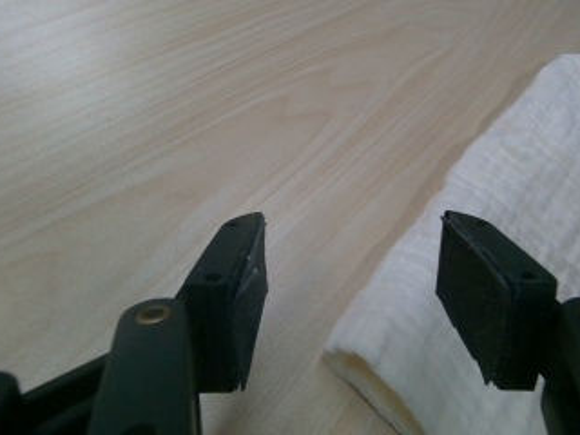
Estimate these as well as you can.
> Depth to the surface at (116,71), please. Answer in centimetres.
~19.1 cm.
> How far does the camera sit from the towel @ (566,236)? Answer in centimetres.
~18.1 cm.
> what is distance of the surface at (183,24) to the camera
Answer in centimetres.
~21.8 cm.
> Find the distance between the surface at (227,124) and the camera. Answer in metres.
~0.186 m.
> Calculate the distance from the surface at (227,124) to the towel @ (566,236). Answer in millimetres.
~171 mm.
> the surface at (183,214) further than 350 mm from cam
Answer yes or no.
No.
